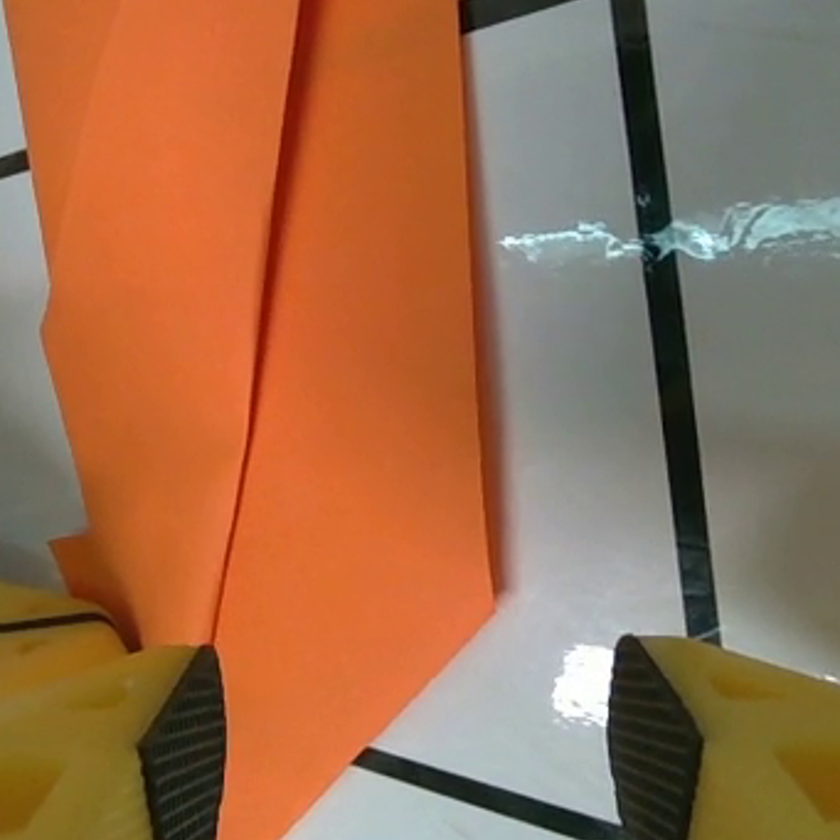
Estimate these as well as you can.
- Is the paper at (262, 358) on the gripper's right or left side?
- left
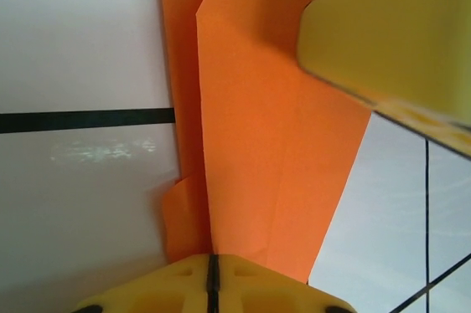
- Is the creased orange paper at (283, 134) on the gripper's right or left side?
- right
